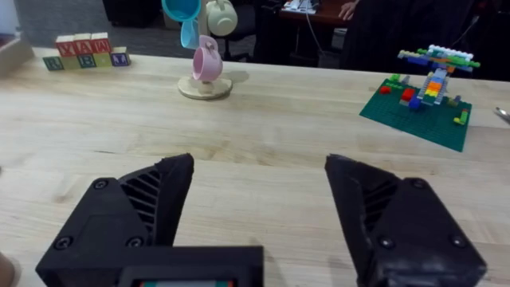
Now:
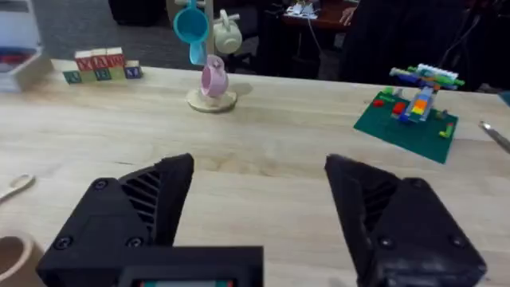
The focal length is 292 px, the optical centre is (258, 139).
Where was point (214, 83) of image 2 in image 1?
[207, 65]
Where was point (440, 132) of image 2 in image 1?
[454, 119]
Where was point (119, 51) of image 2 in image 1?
[105, 36]
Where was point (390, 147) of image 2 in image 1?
[400, 135]
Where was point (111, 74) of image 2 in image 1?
[95, 61]
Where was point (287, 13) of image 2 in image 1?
[284, 8]
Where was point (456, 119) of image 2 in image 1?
[470, 105]
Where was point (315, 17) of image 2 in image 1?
[314, 11]
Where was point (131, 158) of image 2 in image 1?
[114, 146]
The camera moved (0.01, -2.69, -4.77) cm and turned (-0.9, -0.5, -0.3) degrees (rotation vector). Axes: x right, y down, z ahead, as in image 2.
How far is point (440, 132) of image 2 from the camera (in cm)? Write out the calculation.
Match in image 1: (454, 119)
Lens distortion: small
Without the rotation = (454, 119) rotated by (0.9, 0.5, 0.3) degrees = (458, 115)
Parallax in x = 458 - 440 = 18 px
Pixels from centre = 458 - 258 = 200 px
Depth = (focal length · move right - pixels from centre · move ahead) / parallax = (292 · 0.01 - 200 · (-4.77)) / 18 = (2.92 - (-954)) / 18 = 956.92 / 18 = 53.2 cm
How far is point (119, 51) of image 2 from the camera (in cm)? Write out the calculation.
Match in image 1: (105, 36)
Lens distortion: small
Without the rotation = (105, 36) rotated by (0.9, 0.5, 0.3) degrees = (108, 30)
Parallax in y = 30 - 51 = -21 px
Pixels from centre = 30 - 139 = -109 px
Depth = (focal length · move down - pixels from centre · move ahead) / parallax = (292 · (-2.69) - (-109) · (-4.77)) / (-21) = (-785.48 - 519.93) / (-21) = -1305.41 / (-21) = 62.2 cm
